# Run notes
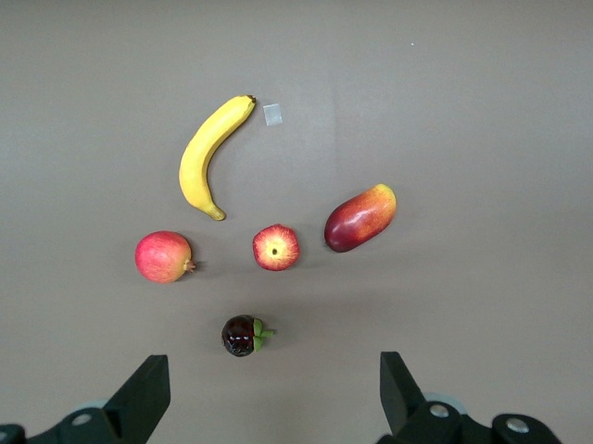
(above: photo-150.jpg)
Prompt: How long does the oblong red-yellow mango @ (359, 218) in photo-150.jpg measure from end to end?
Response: Around 0.12 meters.

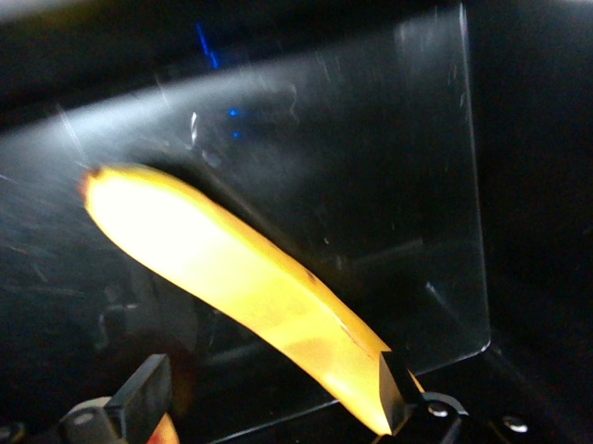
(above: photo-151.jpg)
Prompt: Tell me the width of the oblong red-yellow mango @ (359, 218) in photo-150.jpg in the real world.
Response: Around 0.06 meters.

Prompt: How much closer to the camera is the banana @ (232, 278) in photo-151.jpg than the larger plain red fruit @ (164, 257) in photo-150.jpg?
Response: 0.34 meters.

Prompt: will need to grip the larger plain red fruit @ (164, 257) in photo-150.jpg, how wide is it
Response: Around 0.08 meters.

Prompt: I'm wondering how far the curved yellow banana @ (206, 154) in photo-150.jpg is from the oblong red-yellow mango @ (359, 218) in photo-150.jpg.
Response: Around 0.24 meters.

